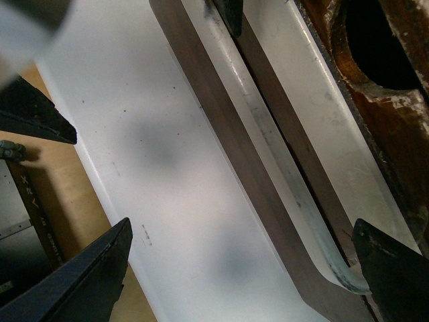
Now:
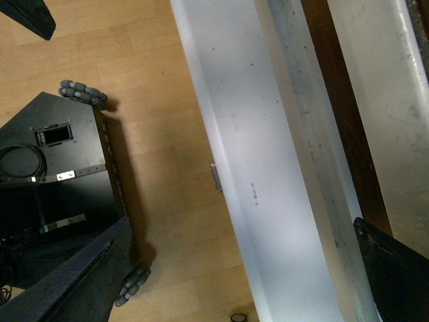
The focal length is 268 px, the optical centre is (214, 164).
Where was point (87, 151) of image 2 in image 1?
[6, 210]
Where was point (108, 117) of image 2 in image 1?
[30, 167]
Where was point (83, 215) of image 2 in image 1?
[9, 282]
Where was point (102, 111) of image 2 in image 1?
[21, 163]
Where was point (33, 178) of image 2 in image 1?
out of view
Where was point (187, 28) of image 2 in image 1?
[53, 85]
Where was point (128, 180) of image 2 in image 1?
[62, 230]
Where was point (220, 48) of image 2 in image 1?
[91, 100]
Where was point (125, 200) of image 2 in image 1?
[62, 252]
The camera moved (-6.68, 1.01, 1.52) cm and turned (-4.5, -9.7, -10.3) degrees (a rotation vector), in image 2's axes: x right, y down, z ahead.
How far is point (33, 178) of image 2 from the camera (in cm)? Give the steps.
Same point in image 1: out of view, so can't triangulate
Depth ≈ 77.9 cm
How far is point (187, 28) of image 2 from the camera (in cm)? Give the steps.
Same point in image 1: (53, 85)
Lens distortion: small
Without the rotation = (53, 85) rotated by (4.5, 9.7, 10.3) degrees = (123, 46)
Disparity in x = 123 - 187 = -64 px
Pixels from centre = 123 - 214 = -91 px
Depth = (focal length * move right - pixels from centre * move ahead) / disparity = (268 * (-6.68) - (-91) * 1.52) / (-64) = (-1790.24 - (-138.32)) / (-64) = -1651.92 / (-64) = 25.8 cm
